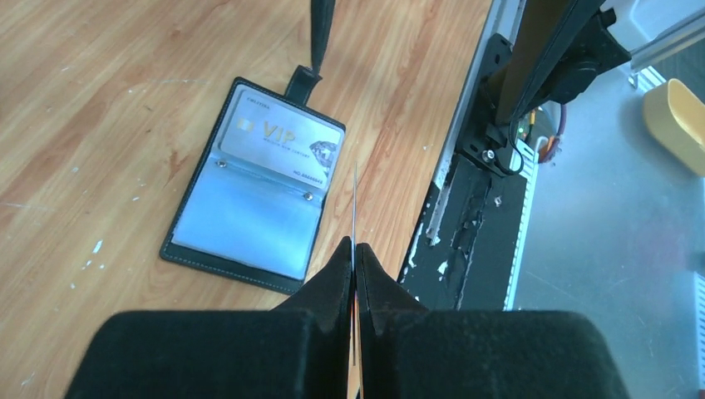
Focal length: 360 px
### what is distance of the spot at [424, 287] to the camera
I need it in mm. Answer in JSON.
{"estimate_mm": 329}

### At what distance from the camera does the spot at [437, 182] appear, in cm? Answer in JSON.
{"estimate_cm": 36.8}

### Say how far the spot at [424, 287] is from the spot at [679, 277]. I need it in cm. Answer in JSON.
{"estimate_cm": 44.8}

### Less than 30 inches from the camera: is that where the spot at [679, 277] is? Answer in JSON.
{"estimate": true}

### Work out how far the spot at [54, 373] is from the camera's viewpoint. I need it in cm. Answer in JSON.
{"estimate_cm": 20.6}

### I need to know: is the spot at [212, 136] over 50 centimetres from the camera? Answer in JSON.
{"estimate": false}

